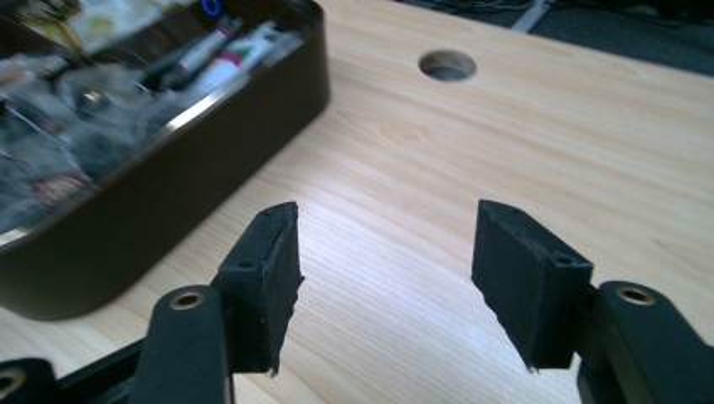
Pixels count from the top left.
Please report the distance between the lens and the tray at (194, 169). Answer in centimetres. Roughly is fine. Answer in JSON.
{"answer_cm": 20}
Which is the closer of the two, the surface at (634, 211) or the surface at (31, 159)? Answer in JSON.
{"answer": "surface at (31, 159)"}
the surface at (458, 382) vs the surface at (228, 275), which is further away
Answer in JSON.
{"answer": "surface at (458, 382)"}
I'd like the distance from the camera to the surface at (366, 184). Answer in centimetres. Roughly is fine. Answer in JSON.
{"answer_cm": 24}
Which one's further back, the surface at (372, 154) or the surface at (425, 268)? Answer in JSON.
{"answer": "surface at (372, 154)"}
